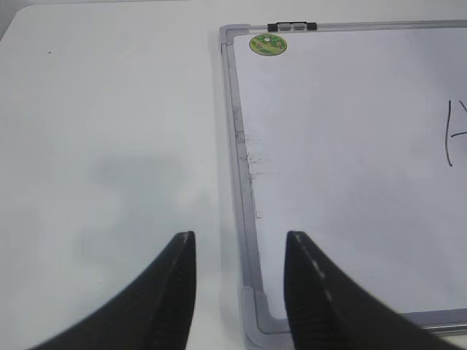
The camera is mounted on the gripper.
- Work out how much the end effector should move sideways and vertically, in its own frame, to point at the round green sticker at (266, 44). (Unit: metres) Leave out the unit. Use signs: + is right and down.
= 0.040, -0.051
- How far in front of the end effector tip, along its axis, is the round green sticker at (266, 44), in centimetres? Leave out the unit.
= 41.8
